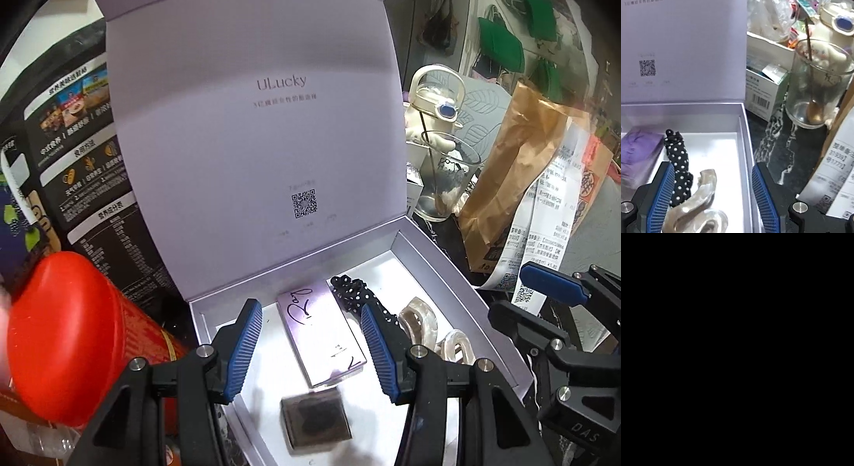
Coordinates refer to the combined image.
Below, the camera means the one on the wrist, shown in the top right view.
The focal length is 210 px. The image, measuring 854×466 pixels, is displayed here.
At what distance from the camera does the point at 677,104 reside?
0.24 m

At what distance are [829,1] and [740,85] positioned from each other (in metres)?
0.22

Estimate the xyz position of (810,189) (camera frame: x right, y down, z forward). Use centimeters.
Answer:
(7.2, 7.0, 18.7)

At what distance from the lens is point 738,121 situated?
26.1cm

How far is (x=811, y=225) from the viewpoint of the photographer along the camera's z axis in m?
0.07

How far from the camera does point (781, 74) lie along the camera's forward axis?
26.6 cm

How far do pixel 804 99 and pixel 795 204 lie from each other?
0.732 feet

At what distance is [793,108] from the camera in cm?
29.7

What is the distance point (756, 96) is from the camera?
28.7cm

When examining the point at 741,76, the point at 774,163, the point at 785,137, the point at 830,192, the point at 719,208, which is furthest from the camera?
the point at 785,137

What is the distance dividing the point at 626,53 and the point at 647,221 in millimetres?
198

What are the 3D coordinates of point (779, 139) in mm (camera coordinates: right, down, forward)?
(59, 32, 285)

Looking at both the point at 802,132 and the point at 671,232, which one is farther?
the point at 802,132

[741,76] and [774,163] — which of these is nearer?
[741,76]

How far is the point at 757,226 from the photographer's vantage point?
0.15 meters

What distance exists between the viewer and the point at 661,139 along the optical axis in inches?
9.69

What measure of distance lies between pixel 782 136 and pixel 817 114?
0.06 meters

